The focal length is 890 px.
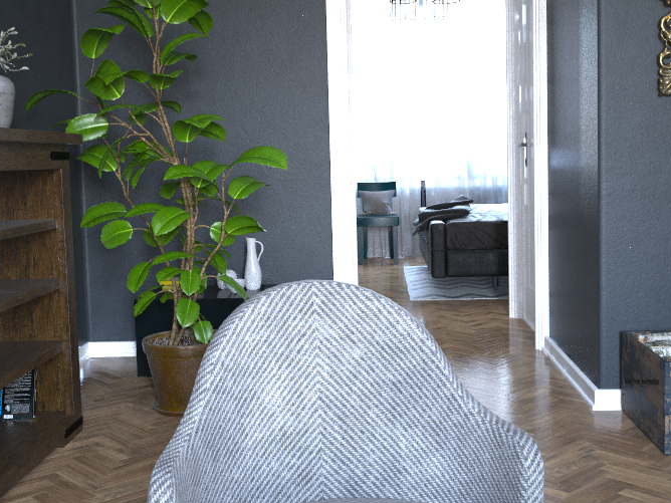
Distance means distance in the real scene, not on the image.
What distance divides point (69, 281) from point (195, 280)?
0.50m

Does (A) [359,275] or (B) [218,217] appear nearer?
(B) [218,217]

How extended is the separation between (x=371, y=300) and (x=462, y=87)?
25.4 ft

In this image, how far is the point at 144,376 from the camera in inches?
173

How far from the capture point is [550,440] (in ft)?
10.7

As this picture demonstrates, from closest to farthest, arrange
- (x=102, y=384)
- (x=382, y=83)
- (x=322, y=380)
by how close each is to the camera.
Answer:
1. (x=322, y=380)
2. (x=102, y=384)
3. (x=382, y=83)

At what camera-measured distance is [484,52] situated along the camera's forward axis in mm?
9080

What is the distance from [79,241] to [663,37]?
307cm

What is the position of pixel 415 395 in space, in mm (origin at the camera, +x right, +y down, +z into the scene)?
(148, 267, 1664)

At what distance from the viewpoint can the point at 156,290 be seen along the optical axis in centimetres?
463

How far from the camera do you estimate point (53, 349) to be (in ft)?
10.9

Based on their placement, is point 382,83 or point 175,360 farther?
point 382,83

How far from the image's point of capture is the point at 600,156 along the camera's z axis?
356 cm

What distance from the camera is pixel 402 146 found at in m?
9.18

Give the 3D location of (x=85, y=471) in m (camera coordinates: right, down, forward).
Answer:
(-0.86, 0.75, 3.07)

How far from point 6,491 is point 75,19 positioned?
279 cm

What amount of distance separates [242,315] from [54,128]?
3.16m

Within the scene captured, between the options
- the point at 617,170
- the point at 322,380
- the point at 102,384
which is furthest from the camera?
the point at 102,384

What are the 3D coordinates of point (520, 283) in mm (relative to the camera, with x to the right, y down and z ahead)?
(1175, 203, 5661)

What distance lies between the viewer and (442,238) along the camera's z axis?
649cm

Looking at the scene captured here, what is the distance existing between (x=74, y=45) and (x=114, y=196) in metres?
0.83

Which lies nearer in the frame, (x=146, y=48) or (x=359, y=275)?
(x=146, y=48)

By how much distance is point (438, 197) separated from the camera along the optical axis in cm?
922
